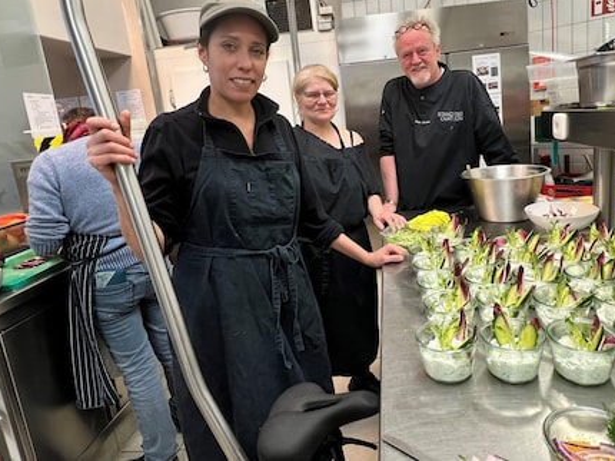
The camera's distance to point column 338, row 275 is greater than its distance to point column 230, row 159 by 60 cm.
Seen from the camera, point column 252, row 298 lies at a depth of 121 cm.
Between point column 155, row 155 and the white bowl near column 562, row 214, the lens is nearest to point column 155, row 155.
Measured in 3D, the distance from the white bowl near column 562, row 214 to point column 155, row 155 is 97 cm.
